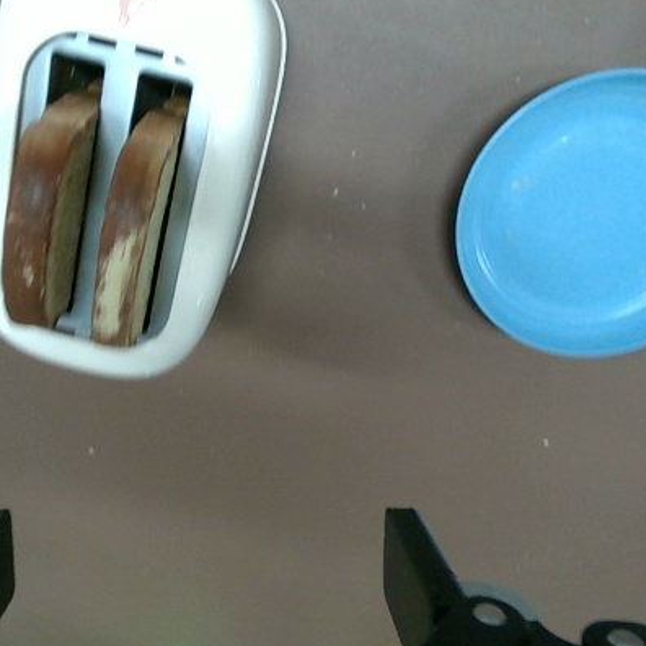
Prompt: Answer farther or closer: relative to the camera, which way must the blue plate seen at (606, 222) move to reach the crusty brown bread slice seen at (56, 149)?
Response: Closer.

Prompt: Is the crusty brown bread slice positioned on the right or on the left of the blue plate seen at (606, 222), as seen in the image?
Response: Left.

